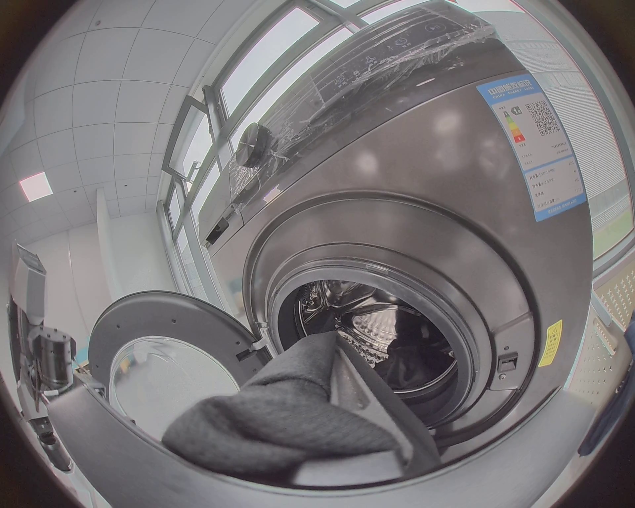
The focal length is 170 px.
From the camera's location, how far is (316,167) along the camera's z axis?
15.7cm

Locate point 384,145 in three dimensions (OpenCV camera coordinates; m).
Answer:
(0.053, -0.087, 0.118)

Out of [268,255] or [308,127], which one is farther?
[268,255]

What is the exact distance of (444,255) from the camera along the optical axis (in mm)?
122

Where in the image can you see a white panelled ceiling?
(99,86)

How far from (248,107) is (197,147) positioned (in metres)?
1.18

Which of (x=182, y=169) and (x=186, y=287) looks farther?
(x=186, y=287)

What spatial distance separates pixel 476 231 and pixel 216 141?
1.96 meters

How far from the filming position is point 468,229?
0.10 m

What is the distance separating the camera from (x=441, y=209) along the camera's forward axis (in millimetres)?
111

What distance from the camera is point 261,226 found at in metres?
0.23

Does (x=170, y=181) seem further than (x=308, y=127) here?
Yes

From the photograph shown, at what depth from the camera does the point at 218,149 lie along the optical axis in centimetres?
131.9

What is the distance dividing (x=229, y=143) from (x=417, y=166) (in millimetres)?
1899

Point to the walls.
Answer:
(132, 252)

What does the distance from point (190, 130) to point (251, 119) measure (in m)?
1.38

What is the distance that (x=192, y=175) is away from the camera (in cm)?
186.5

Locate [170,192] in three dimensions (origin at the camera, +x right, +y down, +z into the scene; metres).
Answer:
(-2.963, -1.219, 2.673)

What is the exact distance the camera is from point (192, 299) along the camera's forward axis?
27.8 cm
